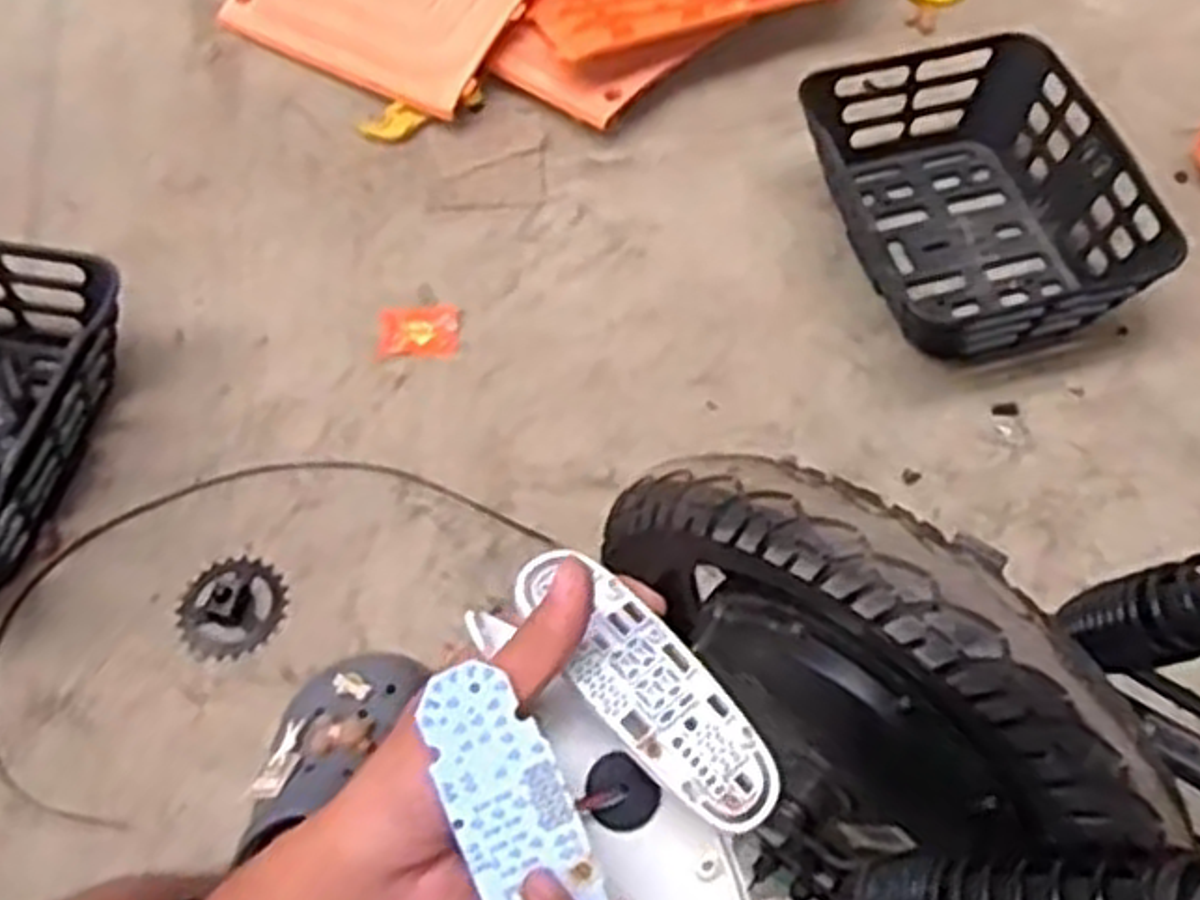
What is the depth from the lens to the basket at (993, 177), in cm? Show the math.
Edges: (891, 56), (1069, 338)
True size across the view: about 32.0 cm
Size in the image = sqrt((1069 - 891)^2 + (338 - 56)^2) = 333 px
Focal length: about 1190 px
Depth = focal length * true size / size in the image = 1190 * 32.0 / 333 = 114.4 cm
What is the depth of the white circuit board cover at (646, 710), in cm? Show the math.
Edges: (535, 557), (762, 824)
True size across the view: about 12.1 cm
Size in the image = sqrt((762 - 535)^2 + (824 - 557)^2) = 350 px
Depth = focal length * true size / size in the image = 1190 * 12.1 / 350 = 41.1 cm
